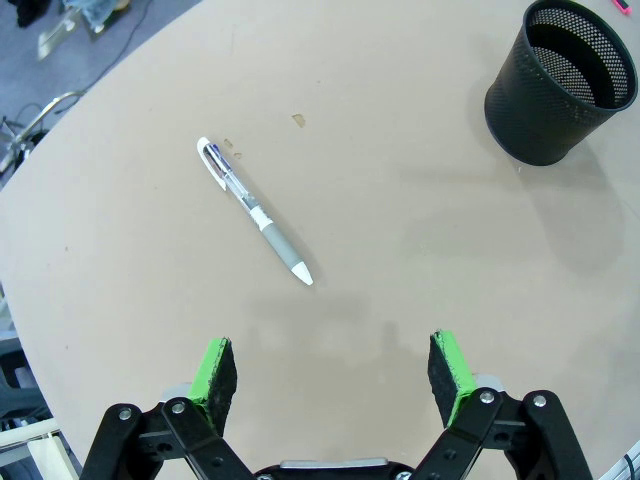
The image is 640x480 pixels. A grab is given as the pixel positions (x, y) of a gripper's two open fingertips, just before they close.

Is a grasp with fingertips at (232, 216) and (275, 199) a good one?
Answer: Yes

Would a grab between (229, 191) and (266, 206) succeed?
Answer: No

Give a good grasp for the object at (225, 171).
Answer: [[223, 223], [272, 177]]

